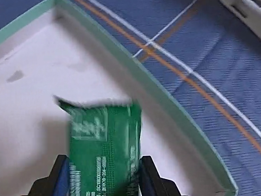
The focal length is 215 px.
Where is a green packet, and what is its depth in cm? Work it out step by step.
Position in the image: (105, 166)
Opposite edges: (69, 162), (139, 162)
Span in the image = 139 - 69 = 70 px
Real span: about 3.6 cm
Depth = focal length * real span / span in the image = 215 * 3.6 / 70 = 11.1 cm
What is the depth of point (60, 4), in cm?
20.0
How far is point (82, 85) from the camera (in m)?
0.183
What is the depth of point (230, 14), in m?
0.195
